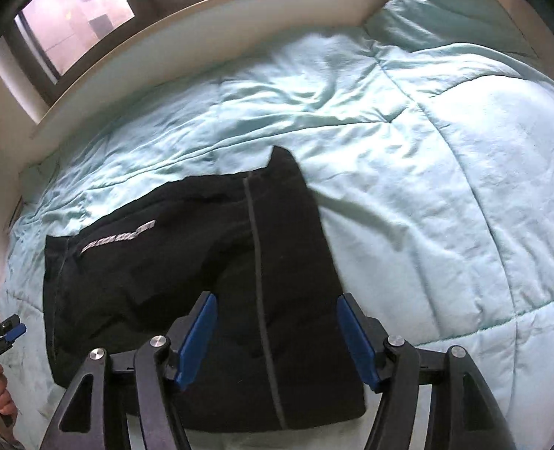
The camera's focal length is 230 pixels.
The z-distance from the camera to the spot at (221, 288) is 0.205 metres.
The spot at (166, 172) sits 0.383 metres from the camera.
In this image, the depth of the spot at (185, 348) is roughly 0.070 metres.
